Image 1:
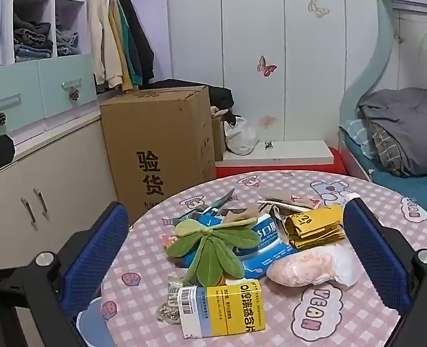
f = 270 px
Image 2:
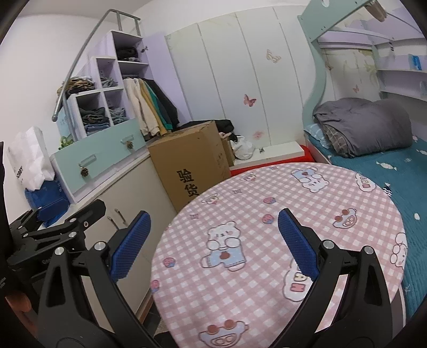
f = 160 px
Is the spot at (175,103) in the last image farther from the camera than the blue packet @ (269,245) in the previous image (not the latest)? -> yep
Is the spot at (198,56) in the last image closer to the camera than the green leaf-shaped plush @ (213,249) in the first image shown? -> nope
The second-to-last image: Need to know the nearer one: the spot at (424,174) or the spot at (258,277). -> spot at (258,277)
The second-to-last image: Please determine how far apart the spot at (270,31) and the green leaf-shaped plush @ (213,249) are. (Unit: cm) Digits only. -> 150.9
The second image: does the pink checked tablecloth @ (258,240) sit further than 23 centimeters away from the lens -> yep
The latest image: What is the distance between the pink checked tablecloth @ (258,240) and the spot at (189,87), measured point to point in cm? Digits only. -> 160.7
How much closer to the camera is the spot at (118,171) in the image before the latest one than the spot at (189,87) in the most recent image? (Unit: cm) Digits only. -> 31.3
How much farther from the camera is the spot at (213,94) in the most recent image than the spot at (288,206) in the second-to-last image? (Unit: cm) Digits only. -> 107.0
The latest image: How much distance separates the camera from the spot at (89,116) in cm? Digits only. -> 77.3
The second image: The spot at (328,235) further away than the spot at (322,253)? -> yep
